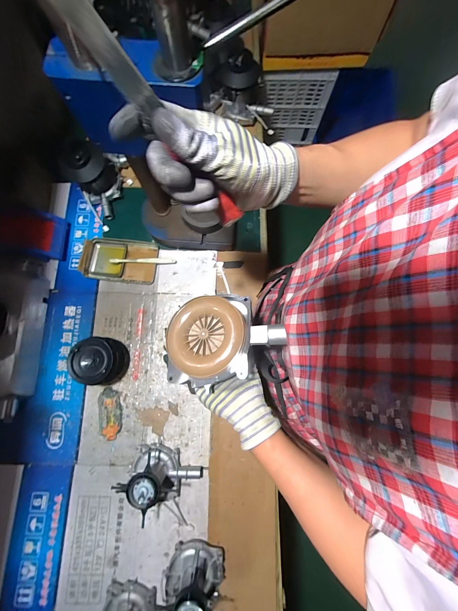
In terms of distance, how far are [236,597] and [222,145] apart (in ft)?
2.708

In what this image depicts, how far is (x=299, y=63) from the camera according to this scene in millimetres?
903

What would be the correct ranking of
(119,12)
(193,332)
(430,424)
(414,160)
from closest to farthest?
(430,424), (414,160), (193,332), (119,12)

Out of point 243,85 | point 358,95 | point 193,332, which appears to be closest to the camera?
point 193,332

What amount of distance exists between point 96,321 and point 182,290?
9.50 inches

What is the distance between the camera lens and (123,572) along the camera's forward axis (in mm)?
514

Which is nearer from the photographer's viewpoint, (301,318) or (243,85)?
(301,318)

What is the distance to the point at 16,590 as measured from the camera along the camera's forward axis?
0.510 metres

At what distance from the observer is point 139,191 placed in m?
0.717

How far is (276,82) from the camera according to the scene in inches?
38.82

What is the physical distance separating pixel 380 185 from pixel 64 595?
3.005 feet

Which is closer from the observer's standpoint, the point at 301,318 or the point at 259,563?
the point at 301,318

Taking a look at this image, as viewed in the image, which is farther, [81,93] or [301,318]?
[81,93]

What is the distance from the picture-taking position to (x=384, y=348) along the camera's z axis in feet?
0.494

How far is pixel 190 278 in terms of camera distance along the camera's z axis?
0.652m

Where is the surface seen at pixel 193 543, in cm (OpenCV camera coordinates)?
(-7.8, 51.8, 51.7)

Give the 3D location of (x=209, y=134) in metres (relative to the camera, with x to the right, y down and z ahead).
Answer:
(-0.017, -0.148, 0.206)

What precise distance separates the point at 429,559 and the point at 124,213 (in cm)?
81.7

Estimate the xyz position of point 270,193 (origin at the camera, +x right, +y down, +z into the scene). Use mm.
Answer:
(43, -117, 248)

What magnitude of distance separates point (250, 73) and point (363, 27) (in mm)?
524

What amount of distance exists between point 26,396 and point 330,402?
703 millimetres

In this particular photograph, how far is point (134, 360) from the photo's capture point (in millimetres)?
611

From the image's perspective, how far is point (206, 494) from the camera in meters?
0.552
